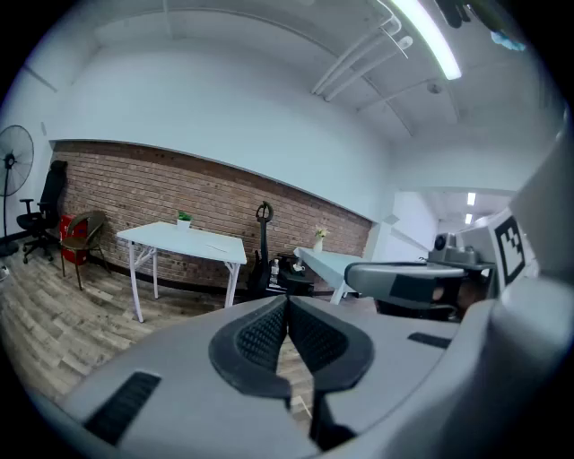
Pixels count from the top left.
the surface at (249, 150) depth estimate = 121 centimeters
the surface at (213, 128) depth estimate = 103 centimeters
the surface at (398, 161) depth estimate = 200 centimeters
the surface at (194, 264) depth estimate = 131 centimeters
